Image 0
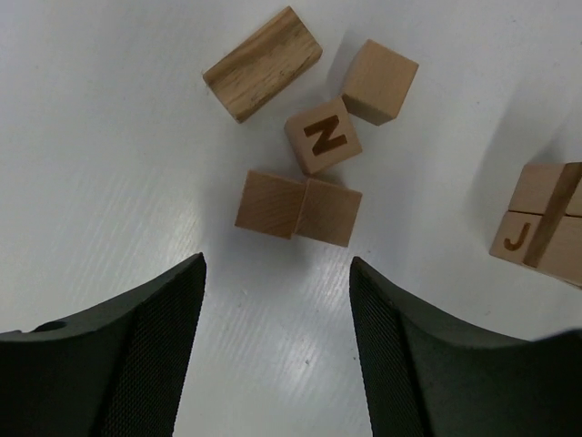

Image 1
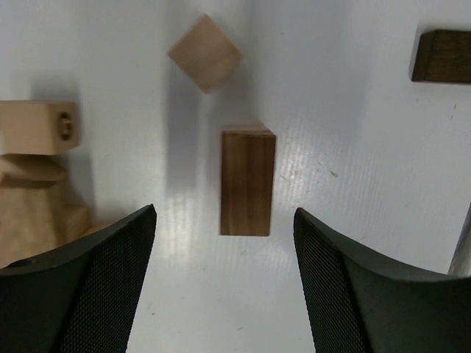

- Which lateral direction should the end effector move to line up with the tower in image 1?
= left
